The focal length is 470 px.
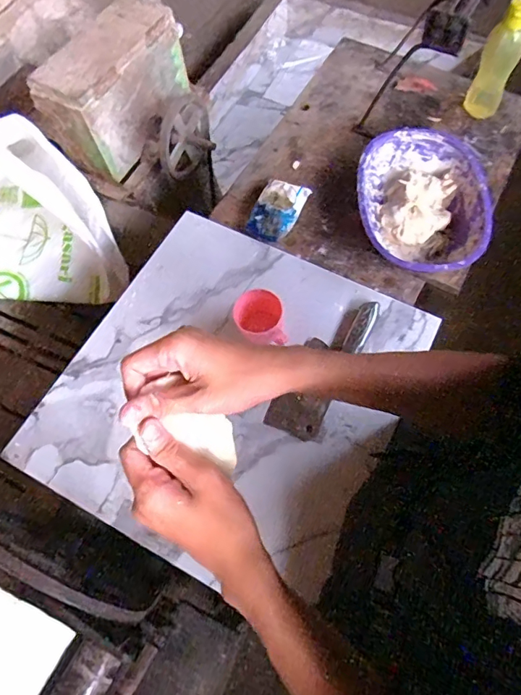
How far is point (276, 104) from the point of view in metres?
2.339

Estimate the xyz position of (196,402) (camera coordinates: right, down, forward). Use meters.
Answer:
(-0.048, 0.041, 0.372)

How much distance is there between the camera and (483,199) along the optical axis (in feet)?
2.599

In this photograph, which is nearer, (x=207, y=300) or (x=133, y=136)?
(x=207, y=300)

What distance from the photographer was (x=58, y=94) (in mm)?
950

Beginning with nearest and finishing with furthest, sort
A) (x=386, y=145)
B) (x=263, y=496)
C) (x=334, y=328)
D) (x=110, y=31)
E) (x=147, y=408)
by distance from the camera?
(x=147, y=408), (x=263, y=496), (x=334, y=328), (x=386, y=145), (x=110, y=31)

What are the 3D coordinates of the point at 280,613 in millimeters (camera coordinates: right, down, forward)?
(16, 196, 364)

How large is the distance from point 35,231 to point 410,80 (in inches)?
37.43

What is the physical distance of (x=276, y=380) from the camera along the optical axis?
381 millimetres

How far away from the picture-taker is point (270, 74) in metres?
2.296

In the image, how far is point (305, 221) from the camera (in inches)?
34.37

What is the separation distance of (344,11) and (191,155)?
1634 mm

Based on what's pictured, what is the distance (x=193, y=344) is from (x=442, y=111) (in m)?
0.918

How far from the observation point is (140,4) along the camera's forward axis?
3.490 feet

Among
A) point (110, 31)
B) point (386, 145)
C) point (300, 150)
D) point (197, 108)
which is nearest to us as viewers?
point (386, 145)

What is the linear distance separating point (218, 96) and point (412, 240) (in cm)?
175.4

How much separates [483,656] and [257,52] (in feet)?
8.199

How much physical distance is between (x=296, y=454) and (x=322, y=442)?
41 mm

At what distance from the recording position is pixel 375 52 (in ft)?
3.532

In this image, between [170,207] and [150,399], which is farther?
[170,207]

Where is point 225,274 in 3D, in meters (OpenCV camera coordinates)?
(-0.060, -0.130, 0.832)

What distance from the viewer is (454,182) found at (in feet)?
2.761

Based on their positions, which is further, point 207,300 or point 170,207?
point 170,207
